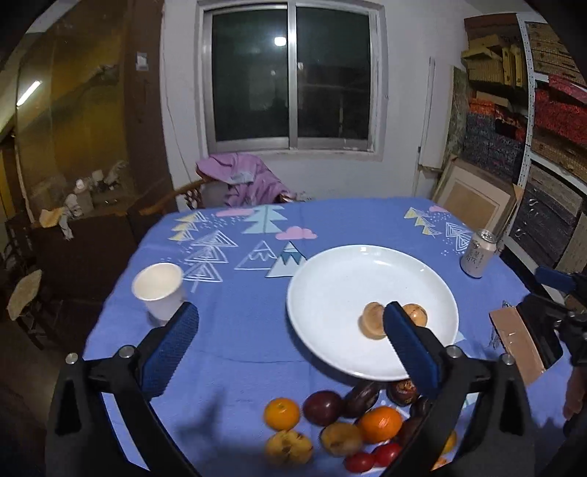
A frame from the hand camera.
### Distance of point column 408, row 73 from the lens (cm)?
Roughly 99.6 cm.

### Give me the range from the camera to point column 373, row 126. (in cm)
Looks like 130.6 cm.

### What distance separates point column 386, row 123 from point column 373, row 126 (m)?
Somewhere around 0.113 m.

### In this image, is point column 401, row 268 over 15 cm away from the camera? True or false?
True

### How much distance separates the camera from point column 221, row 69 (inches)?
It's 42.5 in away.

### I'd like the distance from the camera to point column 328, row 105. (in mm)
It's 1256 mm away.

